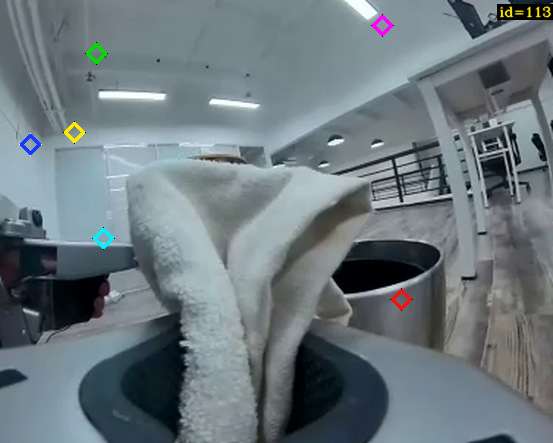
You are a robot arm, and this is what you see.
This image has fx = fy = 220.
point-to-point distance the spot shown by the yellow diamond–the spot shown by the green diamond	1.69 m
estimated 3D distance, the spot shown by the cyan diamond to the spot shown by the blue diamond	2.24 m
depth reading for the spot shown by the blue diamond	2.15 m
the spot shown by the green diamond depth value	2.43 m
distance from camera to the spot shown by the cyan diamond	3.52 m
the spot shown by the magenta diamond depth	3.23 m
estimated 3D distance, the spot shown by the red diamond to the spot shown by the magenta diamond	5.23 m
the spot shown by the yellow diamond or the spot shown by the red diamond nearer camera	The spot shown by the red diamond
